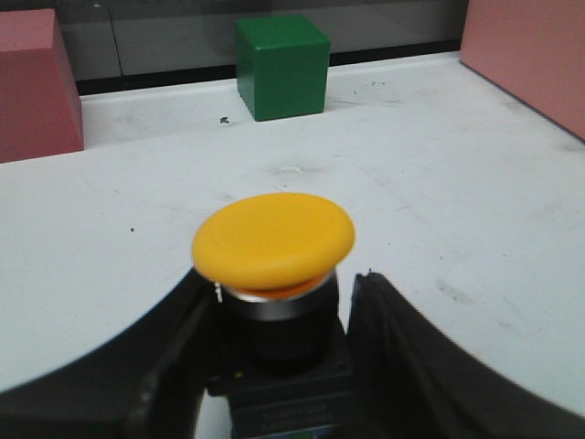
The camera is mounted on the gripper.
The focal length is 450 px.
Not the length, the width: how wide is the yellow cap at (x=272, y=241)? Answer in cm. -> 3.7 cm
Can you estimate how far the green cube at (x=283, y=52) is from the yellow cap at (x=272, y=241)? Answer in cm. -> 19.2 cm
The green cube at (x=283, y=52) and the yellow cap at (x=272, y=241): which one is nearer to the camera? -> the yellow cap
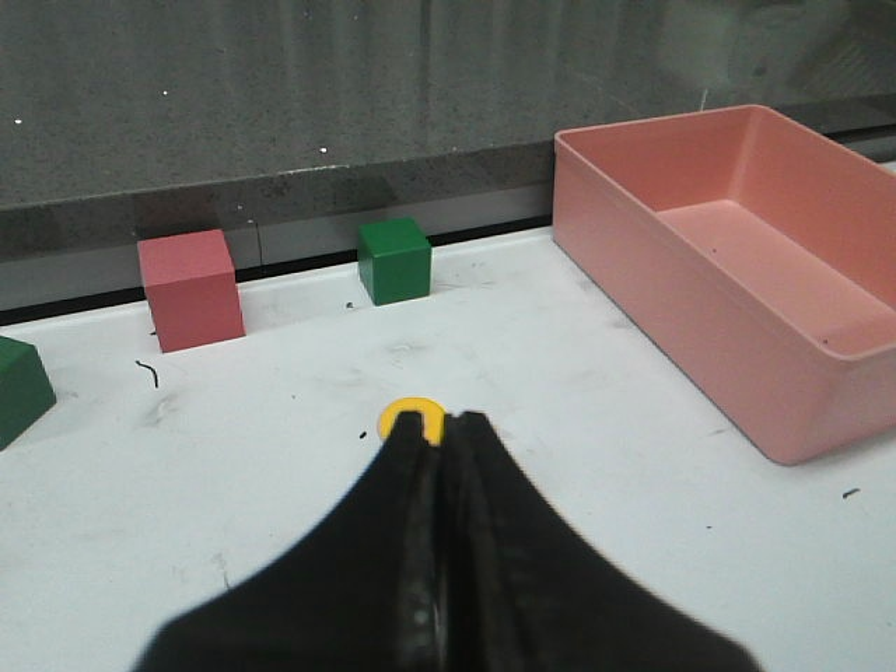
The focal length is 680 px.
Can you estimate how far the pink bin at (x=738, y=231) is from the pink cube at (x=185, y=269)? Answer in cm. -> 50.7 cm
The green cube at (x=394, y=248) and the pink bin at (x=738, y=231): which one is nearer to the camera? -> the green cube
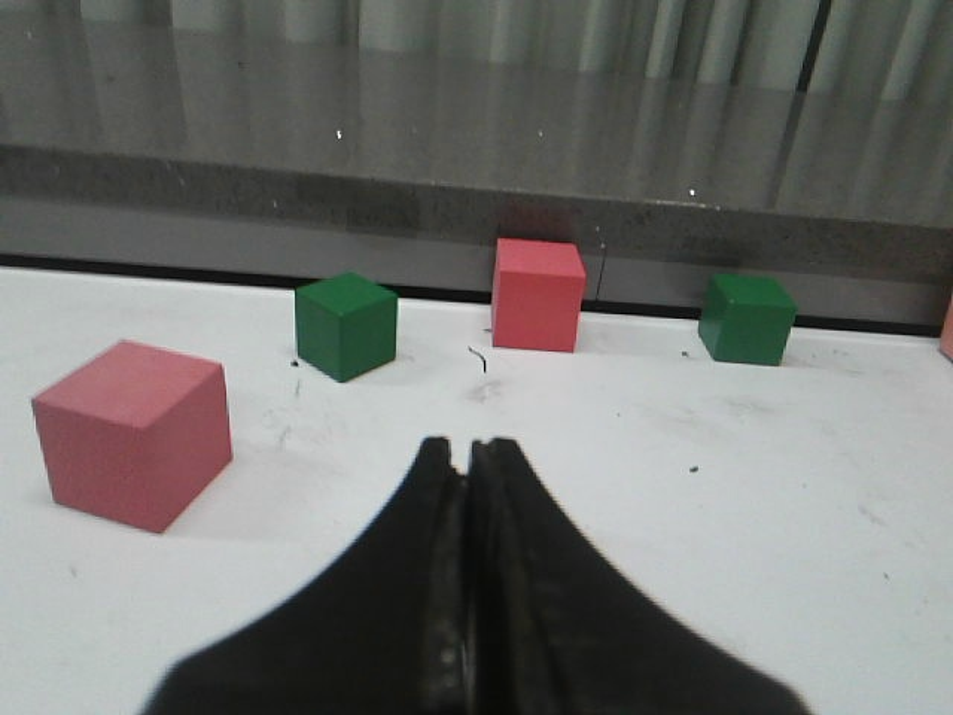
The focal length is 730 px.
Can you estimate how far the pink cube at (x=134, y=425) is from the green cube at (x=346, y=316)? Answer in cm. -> 15.5 cm
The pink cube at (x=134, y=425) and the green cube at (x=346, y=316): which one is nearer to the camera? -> the pink cube
